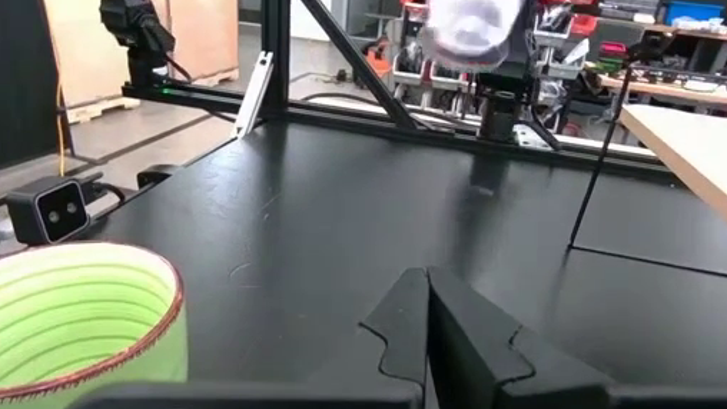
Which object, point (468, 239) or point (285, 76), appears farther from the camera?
point (285, 76)

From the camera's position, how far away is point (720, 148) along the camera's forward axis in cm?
28.7

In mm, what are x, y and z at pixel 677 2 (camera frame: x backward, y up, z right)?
(-3173, 1423, 2208)

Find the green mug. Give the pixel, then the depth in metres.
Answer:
(55, 322), 0.204 metres

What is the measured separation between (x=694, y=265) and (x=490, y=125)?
33.7cm

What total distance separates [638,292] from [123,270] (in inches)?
15.31

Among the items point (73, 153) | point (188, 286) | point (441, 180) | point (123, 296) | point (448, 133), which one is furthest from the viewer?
point (73, 153)

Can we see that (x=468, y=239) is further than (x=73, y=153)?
No

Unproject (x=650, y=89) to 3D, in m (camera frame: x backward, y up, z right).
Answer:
(-1.975, 0.502, 1.251)

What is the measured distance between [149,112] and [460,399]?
161.93 inches

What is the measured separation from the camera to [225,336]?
0.312 meters

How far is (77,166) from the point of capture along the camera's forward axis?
2.745 m

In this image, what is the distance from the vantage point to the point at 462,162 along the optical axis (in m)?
0.647

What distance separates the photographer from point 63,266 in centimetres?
20.2

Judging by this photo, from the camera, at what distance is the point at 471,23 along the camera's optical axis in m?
0.356

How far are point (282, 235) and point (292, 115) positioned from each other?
381mm

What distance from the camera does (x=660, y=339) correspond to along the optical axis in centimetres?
33.6

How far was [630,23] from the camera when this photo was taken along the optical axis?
106.70 inches
